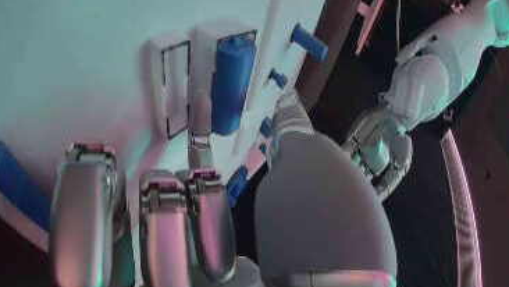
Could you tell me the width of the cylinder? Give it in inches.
0.9 in
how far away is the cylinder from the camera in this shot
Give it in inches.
4.5 in
